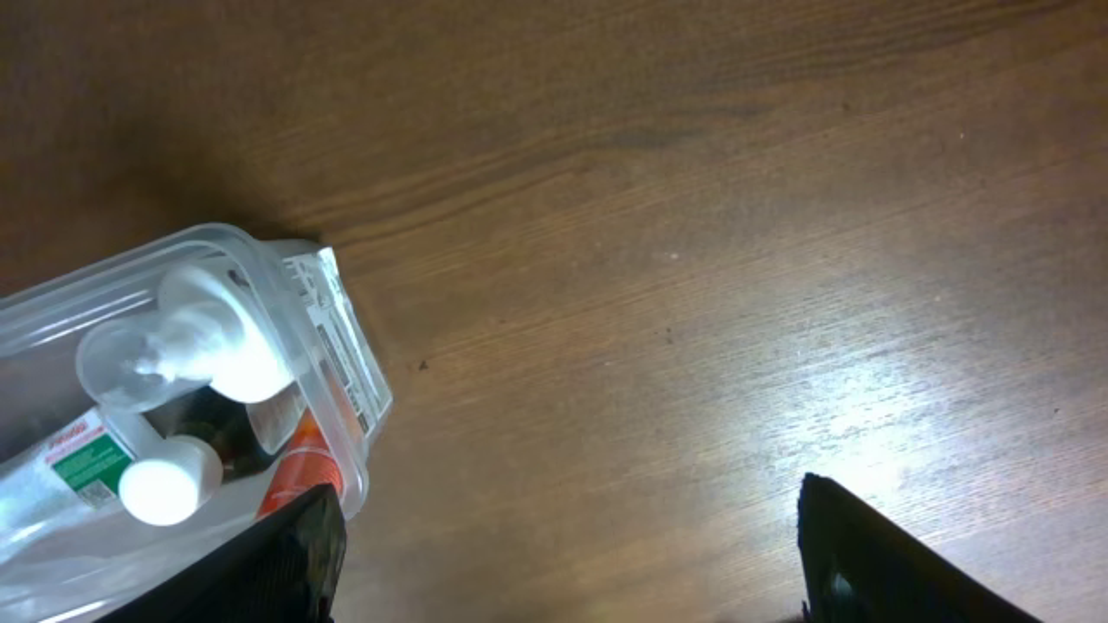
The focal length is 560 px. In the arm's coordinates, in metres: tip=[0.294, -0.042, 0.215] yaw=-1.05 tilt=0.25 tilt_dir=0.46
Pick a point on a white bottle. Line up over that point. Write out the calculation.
White bottle: at (194, 345)
Where the gripper would land: (544, 300)
Error right in the picture ~ -0.123 m
Error up in the picture ~ 0.003 m
Picture right, in the arm's axes = (cos(yaw), sin(yaw)) = (cos(-1.05), sin(-1.05)) = (0.498, -0.867)
Picture up, in the arm's axes = (-sin(yaw), cos(yaw)) = (0.867, 0.498)
Move = error right * picture right + error up * picture up = -0.123 * (0.498, -0.867) + 0.003 * (0.867, 0.498) = (-0.059, 0.108) m
Target = tip + move = (0.294, -0.042) + (-0.059, 0.108) = (0.235, 0.066) m
Length of the move = sqrt((-0.059)**2 + 0.108**2) = 0.123 m
Lined up before moving (within 0.02 m)? 0.123 >= 0.02, so no
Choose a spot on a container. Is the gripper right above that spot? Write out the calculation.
Container: at (286, 269)
Where the gripper would land: (544, 300)
Error right in the picture ~ -0.109 m
Error up in the picture ~ 0.025 m
Picture right, in the arm's axes = (cos(yaw), sin(yaw)) = (cos(-1.05), sin(-1.05)) = (0.498, -0.867)
Picture up, in the arm's axes = (-sin(yaw), cos(yaw)) = (0.867, 0.498)
Move = error right * picture right + error up * picture up = -0.109 * (0.498, -0.867) + 0.025 * (0.867, 0.498) = (-0.033, 0.107) m
Target = tip + move = (0.294, -0.042) + (-0.033, 0.107) = (0.261, 0.065) m
Length of the move = sqrt((-0.033)**2 + 0.107**2) = 0.112 m
Lined up (within 0.02 m)? 0.112 >= 0.02, so no
